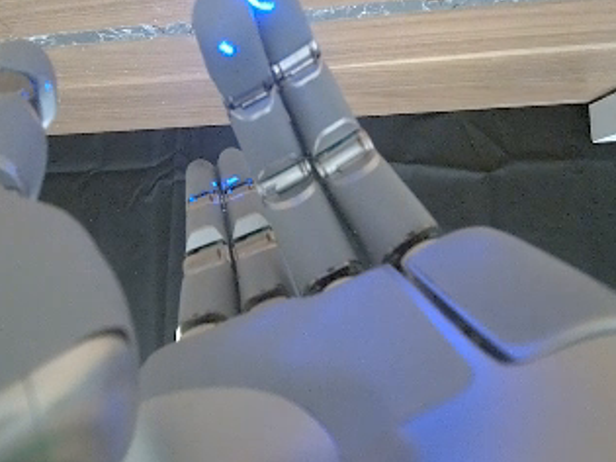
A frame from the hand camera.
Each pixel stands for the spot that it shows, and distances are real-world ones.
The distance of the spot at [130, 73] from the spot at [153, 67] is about 2.7 cm.
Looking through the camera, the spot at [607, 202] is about 55.0 cm away.
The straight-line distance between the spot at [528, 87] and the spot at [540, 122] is 8.9 cm.
